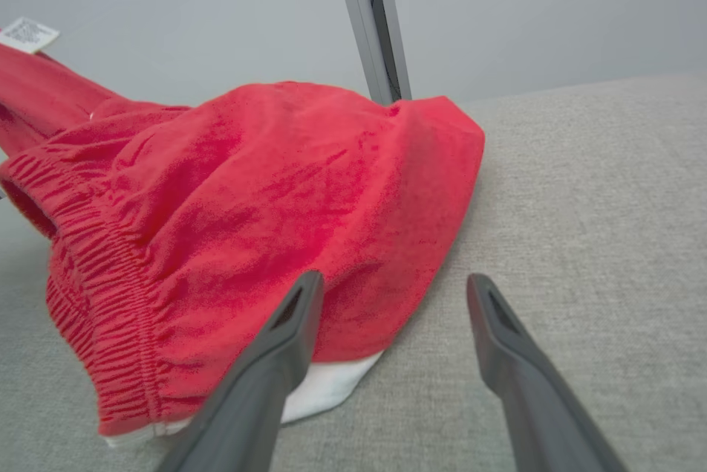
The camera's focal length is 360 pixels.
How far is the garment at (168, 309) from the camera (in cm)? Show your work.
Physical size ~ 14.1 cm
Edge pixels: (146, 438), (204, 103)
Size in pixels = sqrt((204 - 146)**2 + (438 - 103)**2) = 340 px
Distance = focal length * physical size / size in pixels = 360 * 14.1 / 340 = 14.9 cm
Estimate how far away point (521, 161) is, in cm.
22.3
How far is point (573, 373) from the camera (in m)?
0.123
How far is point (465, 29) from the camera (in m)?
0.546
